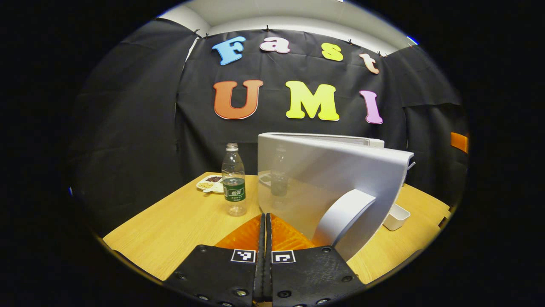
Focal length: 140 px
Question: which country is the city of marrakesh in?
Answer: morocco

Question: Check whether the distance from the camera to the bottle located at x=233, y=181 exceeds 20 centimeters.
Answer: Yep

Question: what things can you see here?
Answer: a plastic bottle, a silvery-white boxy thing with a handle, a small white container, a wooden table, colourful letters, a black curtain and the gripper

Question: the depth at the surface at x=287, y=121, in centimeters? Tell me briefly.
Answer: About 74.2 centimeters from the camera.

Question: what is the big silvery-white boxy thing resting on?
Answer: it's resting on the wooden table.

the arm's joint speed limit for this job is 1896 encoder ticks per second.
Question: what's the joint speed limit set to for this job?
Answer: 1896 encoder ticks per second

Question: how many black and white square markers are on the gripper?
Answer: there are two square markers on the gripper.

